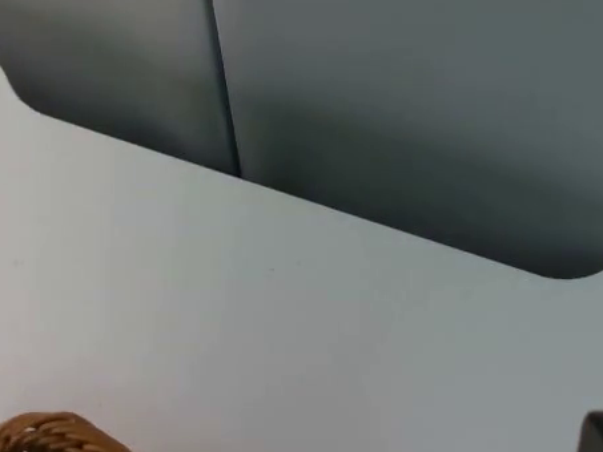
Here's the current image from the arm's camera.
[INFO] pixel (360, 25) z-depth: 0.45 metres
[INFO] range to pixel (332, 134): 0.54 metres
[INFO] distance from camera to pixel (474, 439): 0.44 metres
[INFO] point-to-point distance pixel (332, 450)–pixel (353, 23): 0.23 metres
